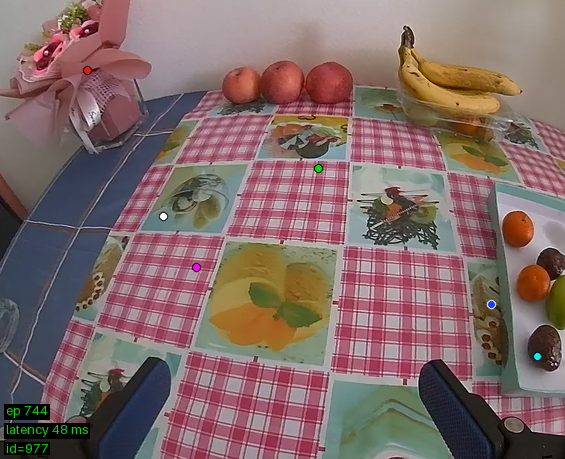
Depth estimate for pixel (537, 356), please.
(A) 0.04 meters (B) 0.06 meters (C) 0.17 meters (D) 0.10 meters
C

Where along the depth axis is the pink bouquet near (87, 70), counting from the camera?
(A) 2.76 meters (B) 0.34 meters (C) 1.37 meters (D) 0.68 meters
B

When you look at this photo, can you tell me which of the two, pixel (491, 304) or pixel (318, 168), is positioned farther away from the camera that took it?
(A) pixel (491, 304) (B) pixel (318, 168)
B

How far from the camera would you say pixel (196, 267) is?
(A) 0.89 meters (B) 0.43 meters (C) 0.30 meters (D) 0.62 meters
C

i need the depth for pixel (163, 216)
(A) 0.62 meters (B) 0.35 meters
B

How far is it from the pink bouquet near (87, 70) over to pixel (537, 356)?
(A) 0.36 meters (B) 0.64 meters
B

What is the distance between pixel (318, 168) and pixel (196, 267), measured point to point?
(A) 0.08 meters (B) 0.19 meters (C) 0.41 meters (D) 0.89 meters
B

